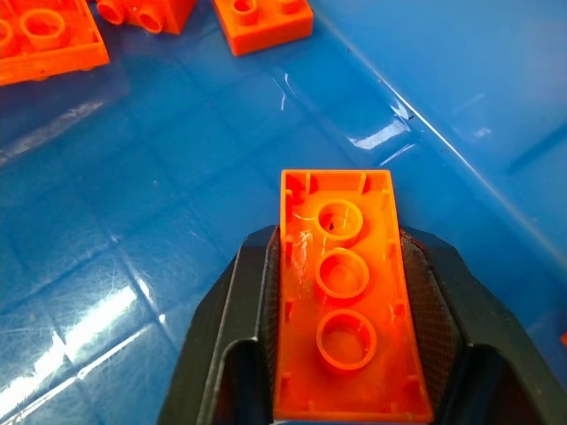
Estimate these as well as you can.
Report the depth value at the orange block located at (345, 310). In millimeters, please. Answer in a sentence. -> From the lens, the orange block located at (345, 310) is about 80mm away.
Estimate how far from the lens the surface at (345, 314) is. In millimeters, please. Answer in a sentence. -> The estimated depth of the surface at (345, 314) from the camera is 79mm.
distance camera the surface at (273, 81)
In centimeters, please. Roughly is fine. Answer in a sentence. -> Seen from the camera, the surface at (273, 81) lies at a depth of 13cm.
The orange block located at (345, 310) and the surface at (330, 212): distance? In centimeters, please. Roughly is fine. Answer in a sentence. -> A straight line from the orange block located at (345, 310) to the surface at (330, 212) would be 3cm long.
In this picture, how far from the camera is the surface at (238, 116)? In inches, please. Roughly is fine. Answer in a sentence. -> The range from the camera to the surface at (238, 116) is 5in.
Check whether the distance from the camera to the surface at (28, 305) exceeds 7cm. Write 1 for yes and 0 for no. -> 1
